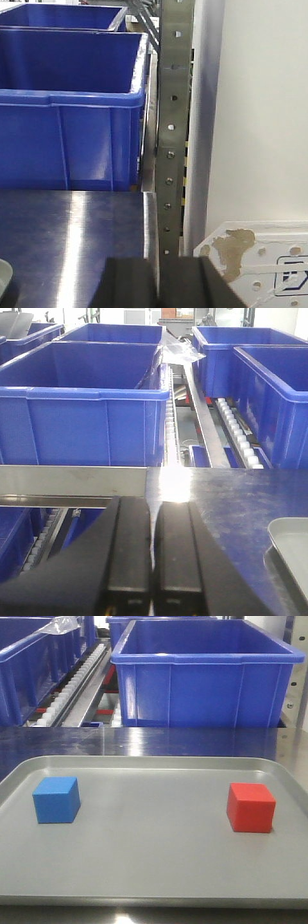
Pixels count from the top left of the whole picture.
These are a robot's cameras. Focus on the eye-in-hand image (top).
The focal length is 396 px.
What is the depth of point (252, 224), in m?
0.81
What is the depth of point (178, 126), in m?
0.67
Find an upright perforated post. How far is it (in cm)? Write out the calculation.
Location: (171, 119)
Edge pixels: (157, 127), (187, 128)
Size in the image = √((187 - 157)² + (128 - 127)²) = 30 px
Physical size ≈ 5.4 cm
Distance = focal length · physical size / size in the image = 396 · 5.4 / 30 = 71.3 cm
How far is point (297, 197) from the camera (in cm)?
81.0
